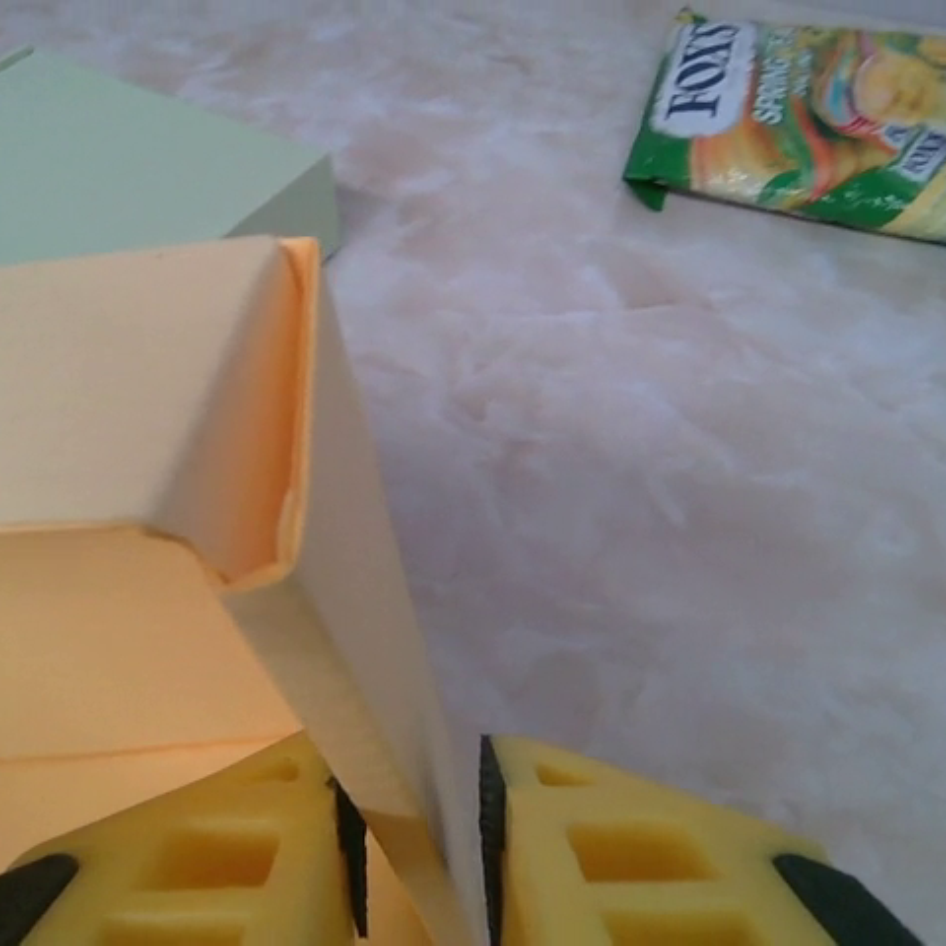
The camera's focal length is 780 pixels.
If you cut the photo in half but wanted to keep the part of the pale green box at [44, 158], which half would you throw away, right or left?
Right.
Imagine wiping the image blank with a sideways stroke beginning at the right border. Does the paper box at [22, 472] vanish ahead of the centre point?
No.
